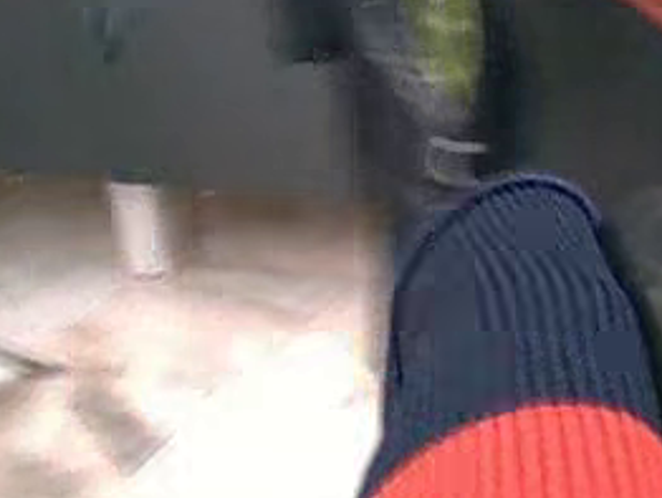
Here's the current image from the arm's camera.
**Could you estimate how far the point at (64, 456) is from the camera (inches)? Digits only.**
51.5

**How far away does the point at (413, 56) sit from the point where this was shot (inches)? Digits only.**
26.3

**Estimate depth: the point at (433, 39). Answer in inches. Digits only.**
25.7

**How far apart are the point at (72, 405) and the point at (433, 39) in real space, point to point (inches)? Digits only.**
35.8

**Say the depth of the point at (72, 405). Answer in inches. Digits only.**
54.8

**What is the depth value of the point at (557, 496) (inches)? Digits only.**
3.1

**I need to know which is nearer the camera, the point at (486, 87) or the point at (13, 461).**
point at (486, 87)

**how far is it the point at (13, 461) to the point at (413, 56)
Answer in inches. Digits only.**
34.4

